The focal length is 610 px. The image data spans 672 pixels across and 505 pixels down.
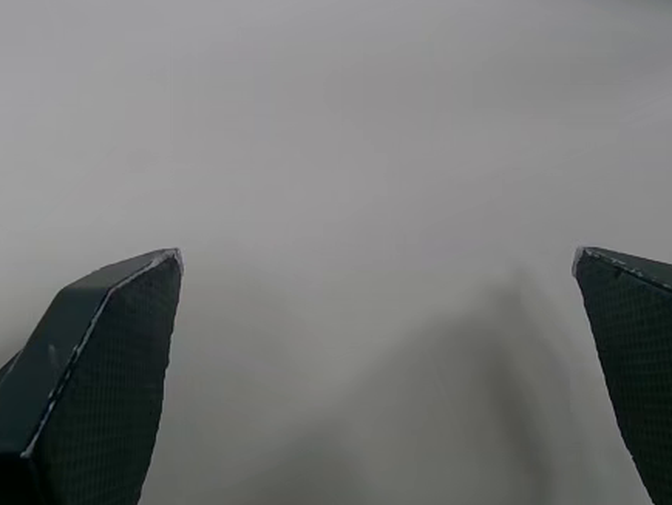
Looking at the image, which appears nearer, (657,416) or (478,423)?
(657,416)

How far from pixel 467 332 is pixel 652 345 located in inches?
1.35

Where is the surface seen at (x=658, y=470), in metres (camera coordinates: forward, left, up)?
(0.079, -0.041, -0.027)

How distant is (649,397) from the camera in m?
0.081

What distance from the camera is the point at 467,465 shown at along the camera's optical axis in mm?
95

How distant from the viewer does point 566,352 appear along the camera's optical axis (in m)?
0.105

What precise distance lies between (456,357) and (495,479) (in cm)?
2.1

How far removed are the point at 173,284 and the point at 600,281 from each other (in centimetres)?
6.6

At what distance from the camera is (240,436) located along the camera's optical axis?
9.7cm

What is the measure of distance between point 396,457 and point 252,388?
0.084ft

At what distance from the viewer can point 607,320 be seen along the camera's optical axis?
0.092 metres

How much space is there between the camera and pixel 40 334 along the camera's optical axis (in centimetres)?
6.7

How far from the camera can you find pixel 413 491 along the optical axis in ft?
0.307

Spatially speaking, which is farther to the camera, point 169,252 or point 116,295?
point 169,252

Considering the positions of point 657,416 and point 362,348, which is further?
point 362,348

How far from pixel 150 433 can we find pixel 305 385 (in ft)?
0.094

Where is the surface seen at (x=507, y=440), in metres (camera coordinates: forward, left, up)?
(0.096, -0.026, -0.029)

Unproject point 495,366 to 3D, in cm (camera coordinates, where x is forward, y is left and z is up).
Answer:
(10.5, -2.7, -1.9)

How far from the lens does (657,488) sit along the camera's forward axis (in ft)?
0.260

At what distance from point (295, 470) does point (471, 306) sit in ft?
0.139

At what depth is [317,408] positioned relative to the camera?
0.101m
